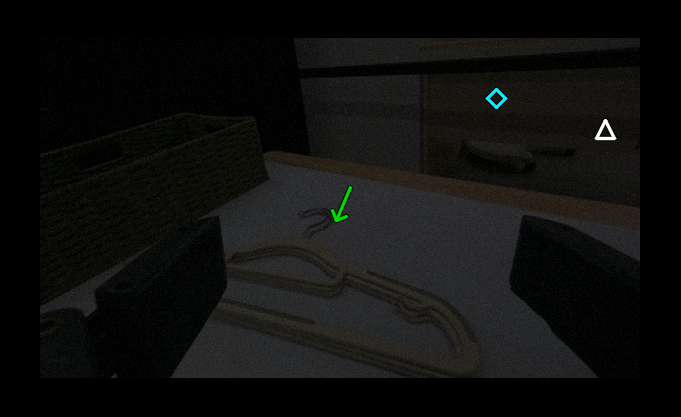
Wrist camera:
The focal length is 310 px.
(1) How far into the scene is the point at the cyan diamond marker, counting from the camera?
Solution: about 131 cm
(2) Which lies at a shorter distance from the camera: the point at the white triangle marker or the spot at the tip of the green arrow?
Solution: the spot at the tip of the green arrow
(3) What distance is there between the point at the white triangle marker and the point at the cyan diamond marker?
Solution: about 41 cm
